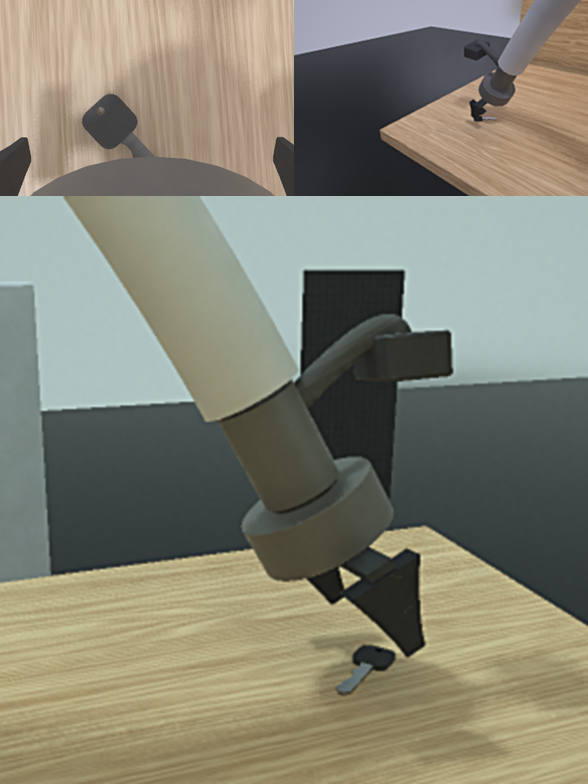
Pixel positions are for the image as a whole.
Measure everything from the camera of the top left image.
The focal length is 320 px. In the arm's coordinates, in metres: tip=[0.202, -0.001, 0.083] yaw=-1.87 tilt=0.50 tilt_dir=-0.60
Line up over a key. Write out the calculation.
Key: pixel (114, 125)
Spot straight below the gripper: (141, 139)
Error right in the image ≈ -0.013 m
Error up in the image ≈ 0.007 m
Image right, in the arm's axes = (cos(yaw), sin(yaw)) = (cos(-1.87), sin(-1.87)) = (-0.295, -0.956)
Image up, in the arm's axes = (-sin(yaw), cos(yaw)) = (0.956, -0.295)
Move = error right * image right + error up * image up = -0.013 * (-0.295, -0.956) + 0.007 * (0.956, -0.295) = (0.011, 0.010) m
Goal = tip + move = (0.202, -0.001) + (0.011, 0.010) = (0.213, 0.009) m
Distance to move = sqrt(0.011^2 + 0.010^2) = 0.015 m
Lined up to begin with (within 0.02 m)? 0.015 < 0.02, so yes
